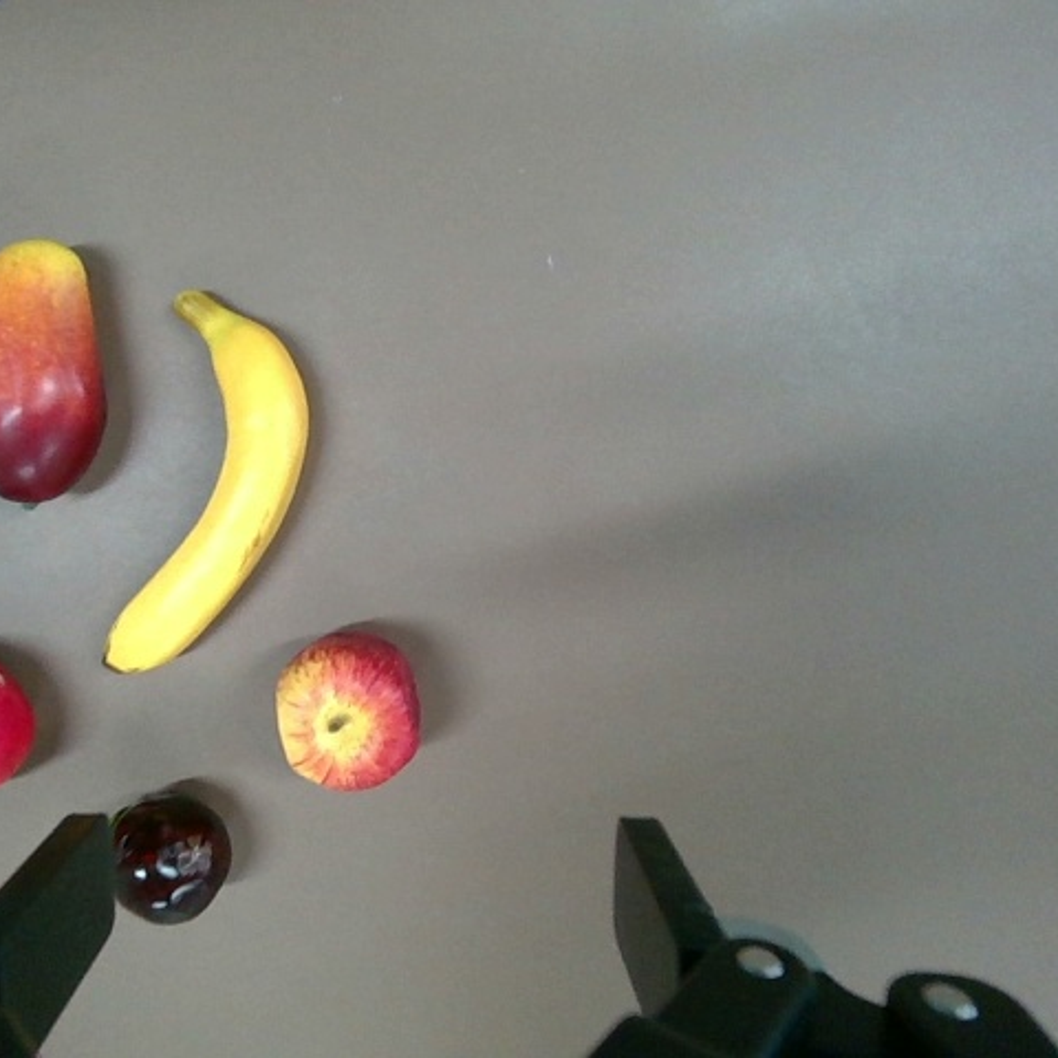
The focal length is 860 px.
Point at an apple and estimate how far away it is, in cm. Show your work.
Pixel: (349, 704)
Edge pixels: (348, 631), (348, 790)
Apparent size = 790 - 631 = 159 px
Actual size ~ 7.2 cm
Distance from the camera = focal length * actual size / apparent size = 860 * 7.2 / 159 = 38.9 cm
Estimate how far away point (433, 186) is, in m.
0.414
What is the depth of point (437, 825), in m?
0.453
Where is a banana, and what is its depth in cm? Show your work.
Pixel: (206, 571)
Edge pixels: (186, 646), (251, 320)
Apparent size = sqrt((251 - 186)**2 + (646 - 320)**2) = 332 px
Actual size ~ 15.9 cm
Distance from the camera = focal length * actual size / apparent size = 860 * 15.9 / 332 = 41.2 cm
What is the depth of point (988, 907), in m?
0.448
